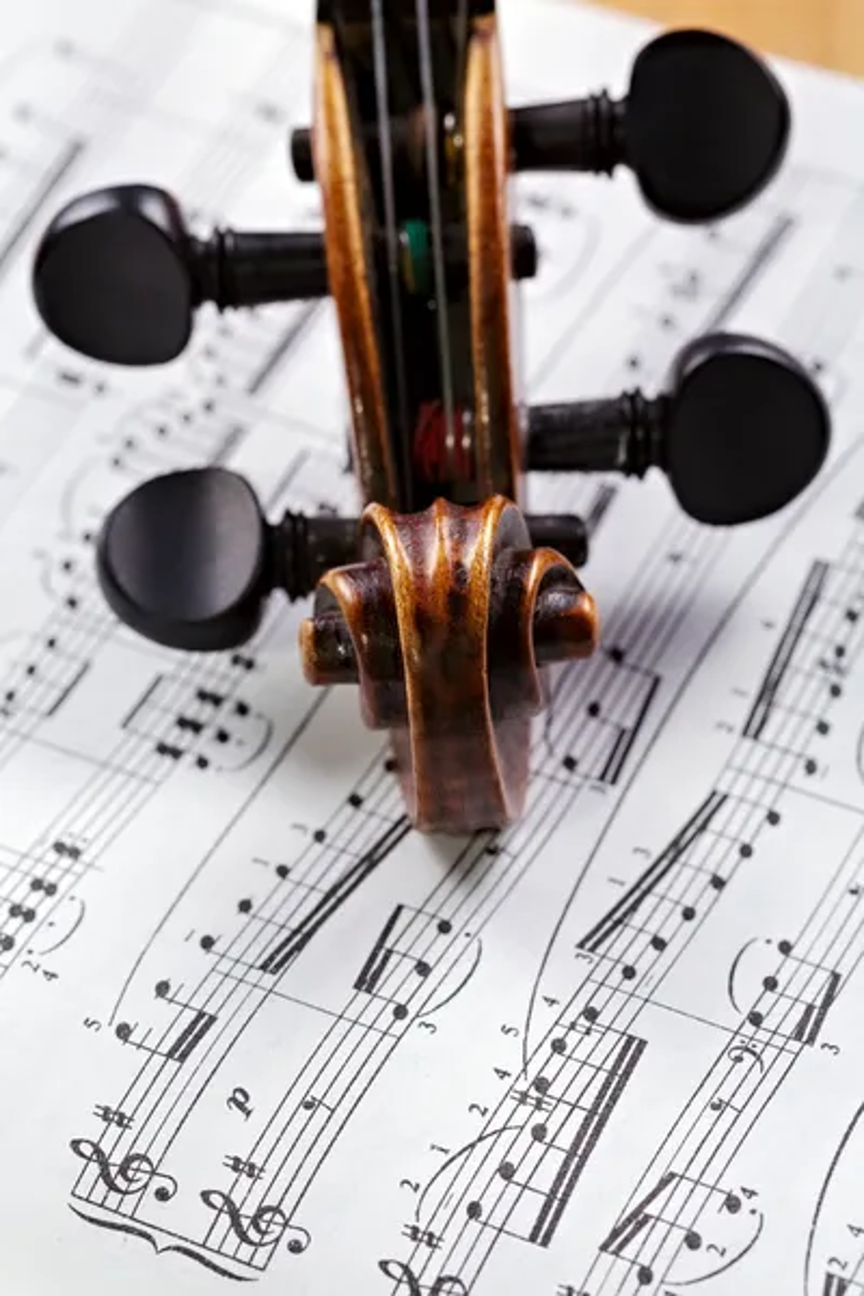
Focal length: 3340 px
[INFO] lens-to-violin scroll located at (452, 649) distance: 17.5 inches.
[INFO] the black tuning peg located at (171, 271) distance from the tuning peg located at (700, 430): 3.2 inches.
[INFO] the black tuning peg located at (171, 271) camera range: 19.6 inches.
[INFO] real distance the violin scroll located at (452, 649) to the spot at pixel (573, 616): 0.7 inches.
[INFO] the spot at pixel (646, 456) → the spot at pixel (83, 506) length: 4.1 inches.
